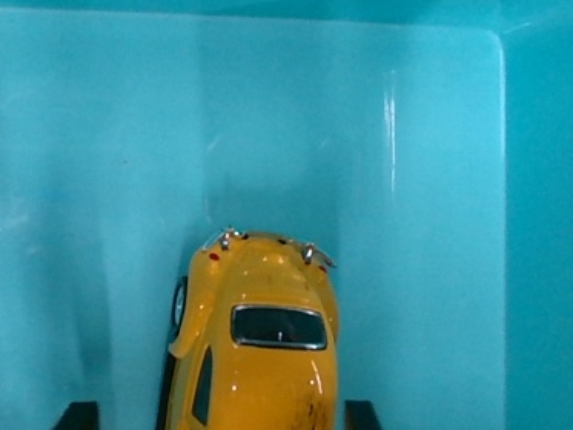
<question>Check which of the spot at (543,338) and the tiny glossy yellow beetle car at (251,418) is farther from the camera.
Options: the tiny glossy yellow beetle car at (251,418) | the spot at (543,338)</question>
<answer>the spot at (543,338)</answer>
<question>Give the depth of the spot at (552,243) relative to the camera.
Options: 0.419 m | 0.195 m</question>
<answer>0.195 m</answer>
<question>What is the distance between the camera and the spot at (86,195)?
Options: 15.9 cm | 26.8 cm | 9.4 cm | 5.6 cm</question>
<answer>15.9 cm</answer>
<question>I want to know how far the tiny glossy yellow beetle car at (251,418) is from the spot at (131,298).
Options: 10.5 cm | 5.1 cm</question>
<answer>5.1 cm</answer>
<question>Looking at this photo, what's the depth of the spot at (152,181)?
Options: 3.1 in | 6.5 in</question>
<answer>6.5 in</answer>
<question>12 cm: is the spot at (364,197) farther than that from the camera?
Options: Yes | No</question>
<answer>Yes</answer>
